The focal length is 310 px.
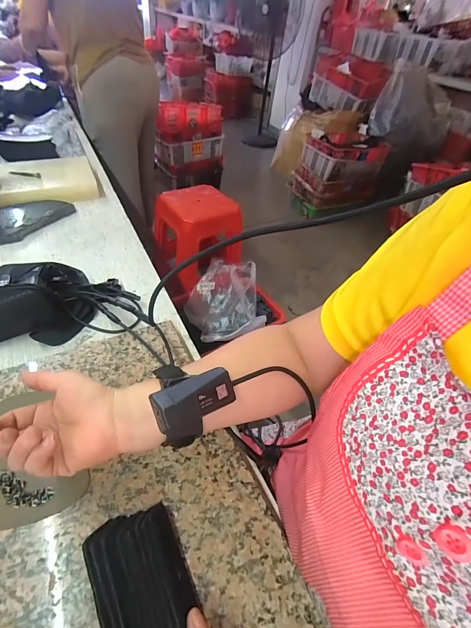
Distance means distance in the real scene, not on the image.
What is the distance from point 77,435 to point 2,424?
0.227 feet

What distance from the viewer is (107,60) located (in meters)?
1.21

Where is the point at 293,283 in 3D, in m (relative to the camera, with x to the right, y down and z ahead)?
(0.367, -0.190, 2.125)

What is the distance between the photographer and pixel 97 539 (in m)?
0.23

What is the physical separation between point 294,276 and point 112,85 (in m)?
1.40

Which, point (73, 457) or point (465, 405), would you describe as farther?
point (73, 457)

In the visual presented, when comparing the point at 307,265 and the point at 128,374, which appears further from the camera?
the point at 307,265

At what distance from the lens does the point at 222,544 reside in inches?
11.02

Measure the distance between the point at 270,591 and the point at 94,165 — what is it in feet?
3.57

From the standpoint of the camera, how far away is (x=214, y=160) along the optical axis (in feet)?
8.75

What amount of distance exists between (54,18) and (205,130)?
1448 mm

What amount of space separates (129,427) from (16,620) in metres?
0.18

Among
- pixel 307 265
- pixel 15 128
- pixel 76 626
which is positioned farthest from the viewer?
pixel 307 265

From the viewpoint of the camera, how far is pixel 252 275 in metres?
1.34

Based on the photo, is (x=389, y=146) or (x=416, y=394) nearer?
(x=416, y=394)

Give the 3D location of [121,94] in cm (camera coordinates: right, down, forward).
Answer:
(-48.7, -90.3, 129.9)

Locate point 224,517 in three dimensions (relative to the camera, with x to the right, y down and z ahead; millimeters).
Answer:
(-14, 209, 297)

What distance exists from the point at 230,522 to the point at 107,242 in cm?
60.1

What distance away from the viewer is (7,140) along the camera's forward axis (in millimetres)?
843

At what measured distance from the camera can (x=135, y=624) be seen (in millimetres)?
203

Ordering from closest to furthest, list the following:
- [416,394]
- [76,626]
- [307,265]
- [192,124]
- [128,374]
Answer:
[416,394] < [76,626] < [128,374] < [307,265] < [192,124]

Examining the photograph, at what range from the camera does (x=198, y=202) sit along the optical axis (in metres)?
1.43

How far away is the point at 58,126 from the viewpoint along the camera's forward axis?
0.98 meters
